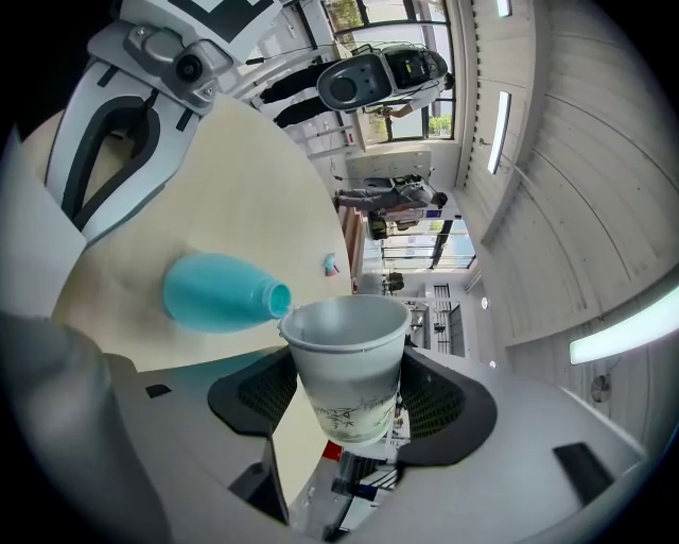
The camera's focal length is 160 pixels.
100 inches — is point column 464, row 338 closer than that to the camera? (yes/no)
Yes.
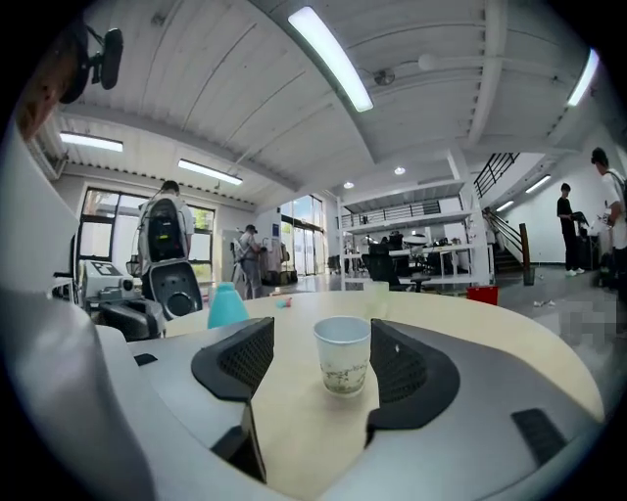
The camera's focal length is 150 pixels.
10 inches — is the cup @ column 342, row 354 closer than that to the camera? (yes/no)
Yes.
